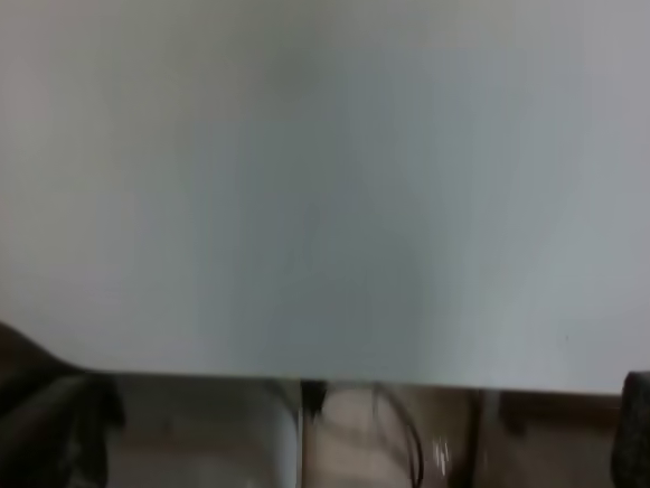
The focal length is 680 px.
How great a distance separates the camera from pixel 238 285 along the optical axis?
12.30 inches

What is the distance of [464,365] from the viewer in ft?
1.03

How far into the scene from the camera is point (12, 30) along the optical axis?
0.30m

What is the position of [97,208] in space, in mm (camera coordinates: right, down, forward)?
(-102, -16, 309)

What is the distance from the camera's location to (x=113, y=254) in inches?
12.30

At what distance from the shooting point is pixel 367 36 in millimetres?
293

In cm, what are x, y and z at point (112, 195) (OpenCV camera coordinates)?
(-9.5, -2.2, 30.8)

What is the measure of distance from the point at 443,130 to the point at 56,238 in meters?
0.18

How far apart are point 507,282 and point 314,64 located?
0.13m

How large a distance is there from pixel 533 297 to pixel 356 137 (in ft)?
0.35

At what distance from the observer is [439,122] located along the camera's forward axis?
298 millimetres

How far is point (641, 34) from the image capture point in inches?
11.39

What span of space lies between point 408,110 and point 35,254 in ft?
0.59

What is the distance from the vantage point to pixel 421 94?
297mm

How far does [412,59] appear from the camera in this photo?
0.29 meters

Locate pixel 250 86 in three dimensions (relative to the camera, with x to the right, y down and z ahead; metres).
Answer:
(-0.033, -0.068, 0.299)

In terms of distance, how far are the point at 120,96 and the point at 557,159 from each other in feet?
0.63
